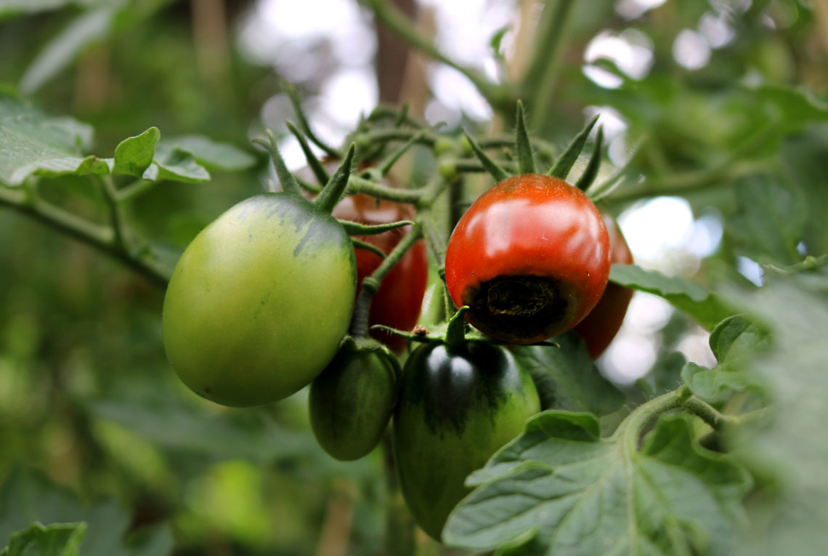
Judging from the image, the red tomato near (401, 277) is about 0.062 metres long.
Seen from the camera, the serrated leaf near (674, 293) lies at a depth of 0.263 metres.
Seen from the camera, the cluster of tomatoes lies at a depth of 0.253 metres.
The estimated width of the cluster of tomatoes is 0.118 metres.
distance from the green calyx near (558, 163) to the serrated leaf near (674, 293) is roughly 0.049 metres
The red tomato near (401, 277) lies at roughly 0.291 metres from the camera.
